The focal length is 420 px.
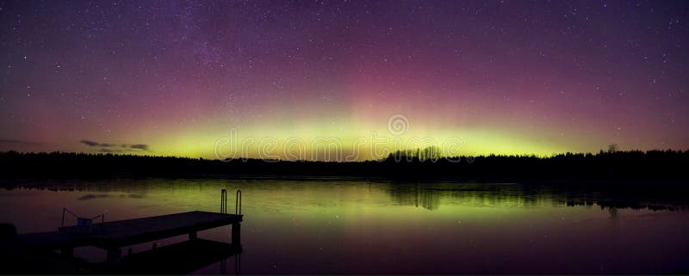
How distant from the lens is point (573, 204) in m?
30.1

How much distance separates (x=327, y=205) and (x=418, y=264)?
15816 millimetres

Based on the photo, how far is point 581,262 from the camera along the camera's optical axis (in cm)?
1259

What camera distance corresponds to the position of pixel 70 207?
25.5 meters

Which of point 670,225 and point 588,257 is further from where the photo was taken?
point 670,225

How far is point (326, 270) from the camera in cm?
1169

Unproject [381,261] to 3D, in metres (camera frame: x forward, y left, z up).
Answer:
(12.66, -1.12, -3.72)

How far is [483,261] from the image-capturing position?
12703 mm

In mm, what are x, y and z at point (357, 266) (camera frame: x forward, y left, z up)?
(12172, -385, -3701)

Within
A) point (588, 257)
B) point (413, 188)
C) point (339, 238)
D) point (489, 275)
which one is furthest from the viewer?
point (413, 188)

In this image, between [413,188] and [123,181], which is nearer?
[413,188]

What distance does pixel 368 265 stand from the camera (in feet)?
40.2

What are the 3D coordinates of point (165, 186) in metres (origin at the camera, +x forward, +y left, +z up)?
(49.03, 20.76, -5.60)

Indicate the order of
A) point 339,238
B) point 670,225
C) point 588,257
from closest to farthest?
point 588,257 < point 339,238 < point 670,225

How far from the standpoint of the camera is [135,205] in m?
26.9

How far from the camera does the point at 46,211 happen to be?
915 inches

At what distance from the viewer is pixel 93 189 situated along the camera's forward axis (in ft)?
132

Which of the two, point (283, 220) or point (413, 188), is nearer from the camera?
point (283, 220)

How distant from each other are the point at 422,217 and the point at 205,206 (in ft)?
44.2

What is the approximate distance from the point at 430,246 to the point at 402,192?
2727cm

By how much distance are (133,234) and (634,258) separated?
14968mm

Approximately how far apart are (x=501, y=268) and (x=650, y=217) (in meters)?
16.5

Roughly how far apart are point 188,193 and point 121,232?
2693cm
